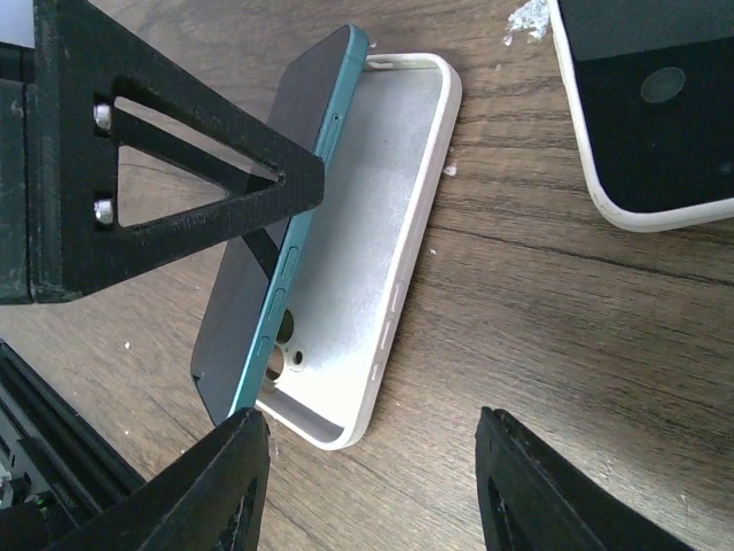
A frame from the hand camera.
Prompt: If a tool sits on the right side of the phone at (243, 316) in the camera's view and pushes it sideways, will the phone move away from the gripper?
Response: Yes

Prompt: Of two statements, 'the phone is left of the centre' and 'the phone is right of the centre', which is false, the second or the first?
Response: The second

